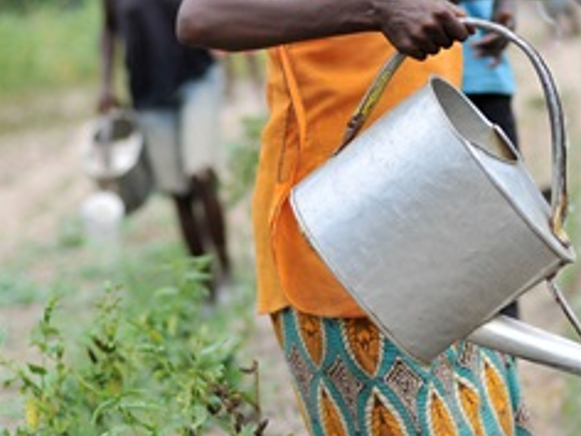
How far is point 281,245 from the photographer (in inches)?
93.1

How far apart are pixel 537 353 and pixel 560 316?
3.39 metres

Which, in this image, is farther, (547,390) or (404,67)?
(547,390)

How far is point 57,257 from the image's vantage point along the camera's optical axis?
26.3ft

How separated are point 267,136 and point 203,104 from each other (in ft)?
12.5

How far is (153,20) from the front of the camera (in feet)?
19.9

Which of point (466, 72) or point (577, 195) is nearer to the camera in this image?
point (466, 72)

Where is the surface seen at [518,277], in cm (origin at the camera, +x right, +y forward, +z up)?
(27, 211, -7)

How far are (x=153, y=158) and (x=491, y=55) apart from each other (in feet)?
8.46

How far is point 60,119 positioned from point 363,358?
37.9 ft

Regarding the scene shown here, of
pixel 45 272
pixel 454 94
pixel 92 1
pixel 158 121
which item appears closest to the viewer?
pixel 454 94

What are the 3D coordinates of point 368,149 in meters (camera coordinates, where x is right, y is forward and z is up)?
(0.10, 2.16, 0.08)

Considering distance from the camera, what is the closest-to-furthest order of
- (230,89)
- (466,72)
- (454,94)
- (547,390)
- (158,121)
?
(454,94) → (466,72) → (547,390) → (158,121) → (230,89)

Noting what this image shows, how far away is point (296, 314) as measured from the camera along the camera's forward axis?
7.83ft

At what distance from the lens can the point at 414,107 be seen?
213cm

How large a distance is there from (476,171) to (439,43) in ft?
0.52

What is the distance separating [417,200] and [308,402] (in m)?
0.43

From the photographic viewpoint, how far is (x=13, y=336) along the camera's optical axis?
6399mm

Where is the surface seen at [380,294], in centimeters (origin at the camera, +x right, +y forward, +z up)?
(11, 214, -9)

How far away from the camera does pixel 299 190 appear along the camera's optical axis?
2.19 metres

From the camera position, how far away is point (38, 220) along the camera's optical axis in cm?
930

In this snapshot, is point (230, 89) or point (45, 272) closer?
point (45, 272)

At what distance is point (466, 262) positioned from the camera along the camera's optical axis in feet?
6.93
